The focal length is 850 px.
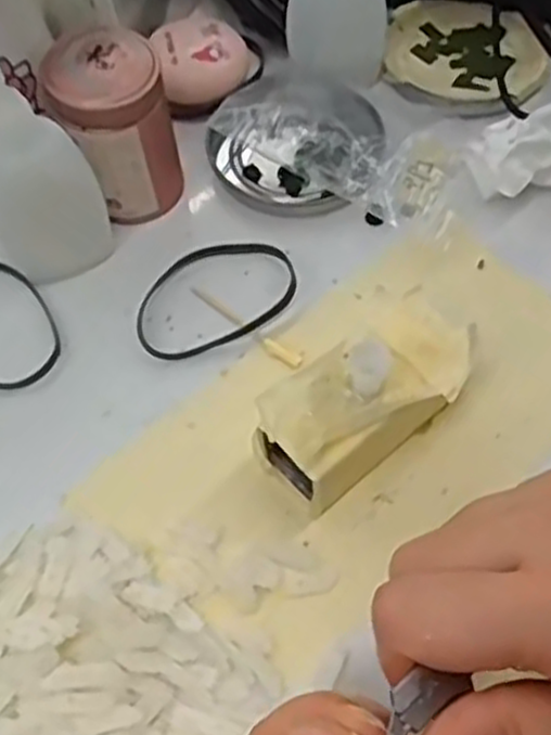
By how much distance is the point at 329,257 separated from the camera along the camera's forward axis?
364mm

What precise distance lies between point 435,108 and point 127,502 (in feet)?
0.754

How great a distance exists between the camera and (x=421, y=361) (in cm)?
29.8

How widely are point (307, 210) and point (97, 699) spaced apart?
0.218m

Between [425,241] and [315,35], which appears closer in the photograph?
[425,241]

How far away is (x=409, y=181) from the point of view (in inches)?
14.68

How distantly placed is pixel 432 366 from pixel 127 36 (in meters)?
0.178

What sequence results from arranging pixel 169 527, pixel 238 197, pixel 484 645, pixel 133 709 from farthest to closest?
pixel 238 197
pixel 169 527
pixel 133 709
pixel 484 645

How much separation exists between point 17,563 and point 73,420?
0.200 ft

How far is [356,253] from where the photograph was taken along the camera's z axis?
361 mm

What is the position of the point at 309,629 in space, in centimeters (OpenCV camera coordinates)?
(1.2, 8.9, 28.2)

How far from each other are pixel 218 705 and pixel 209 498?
74 millimetres

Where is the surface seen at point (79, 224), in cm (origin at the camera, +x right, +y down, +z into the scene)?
(-7.8, -5.7, 35.4)

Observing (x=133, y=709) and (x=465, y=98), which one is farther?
(x=465, y=98)

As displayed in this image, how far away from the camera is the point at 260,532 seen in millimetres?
301

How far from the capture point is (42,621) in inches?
10.68

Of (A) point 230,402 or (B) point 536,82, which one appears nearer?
(A) point 230,402

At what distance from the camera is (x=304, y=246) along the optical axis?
36.8 centimetres

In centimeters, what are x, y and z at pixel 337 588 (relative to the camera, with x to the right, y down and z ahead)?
(2.2, 7.7, 29.0)

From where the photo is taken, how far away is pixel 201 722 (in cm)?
26.4

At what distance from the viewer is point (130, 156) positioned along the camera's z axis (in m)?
0.352

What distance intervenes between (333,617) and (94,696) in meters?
0.081

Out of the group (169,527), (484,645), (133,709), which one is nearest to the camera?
(484,645)
